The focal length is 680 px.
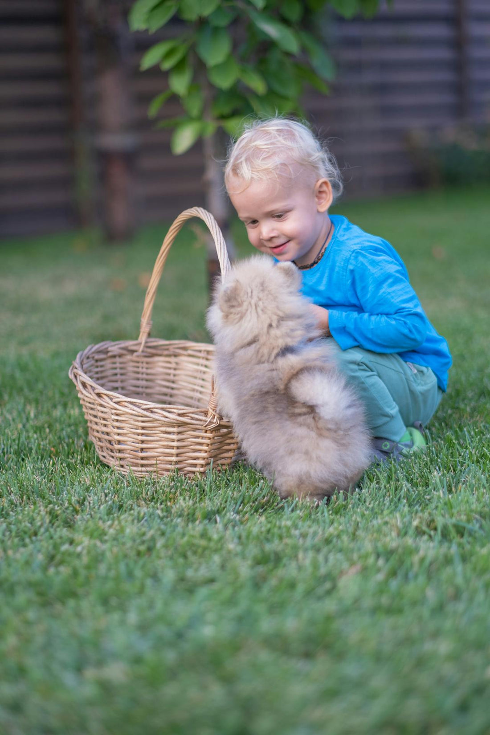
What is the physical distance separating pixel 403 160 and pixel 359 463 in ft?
29.5

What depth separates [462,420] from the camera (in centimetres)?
245

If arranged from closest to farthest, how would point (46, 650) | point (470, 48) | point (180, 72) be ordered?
1. point (46, 650)
2. point (180, 72)
3. point (470, 48)

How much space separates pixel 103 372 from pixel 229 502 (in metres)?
0.97

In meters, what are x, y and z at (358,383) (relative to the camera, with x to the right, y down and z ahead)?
(0.35, 0.05, 2.12)

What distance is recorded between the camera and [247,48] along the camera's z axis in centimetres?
297

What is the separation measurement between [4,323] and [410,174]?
763 centimetres

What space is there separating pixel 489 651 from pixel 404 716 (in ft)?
0.77

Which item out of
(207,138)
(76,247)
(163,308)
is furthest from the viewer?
(76,247)

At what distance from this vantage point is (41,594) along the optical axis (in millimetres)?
1453

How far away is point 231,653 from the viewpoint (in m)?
1.21

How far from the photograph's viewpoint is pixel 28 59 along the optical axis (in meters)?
7.52

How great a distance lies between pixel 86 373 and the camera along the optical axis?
2441 mm

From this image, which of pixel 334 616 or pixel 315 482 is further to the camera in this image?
pixel 315 482

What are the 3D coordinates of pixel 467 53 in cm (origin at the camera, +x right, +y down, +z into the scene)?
(321, -453, 980)

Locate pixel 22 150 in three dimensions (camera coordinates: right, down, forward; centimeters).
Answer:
(-253, -247, 772)

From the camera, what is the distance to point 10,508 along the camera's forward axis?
1.89m

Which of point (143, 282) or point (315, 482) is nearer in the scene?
point (315, 482)

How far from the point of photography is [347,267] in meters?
2.23

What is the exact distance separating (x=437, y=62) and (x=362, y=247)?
351 inches

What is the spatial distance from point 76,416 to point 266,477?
980 millimetres

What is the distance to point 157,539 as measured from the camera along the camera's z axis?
1.64 meters

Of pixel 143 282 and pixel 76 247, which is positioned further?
pixel 76 247
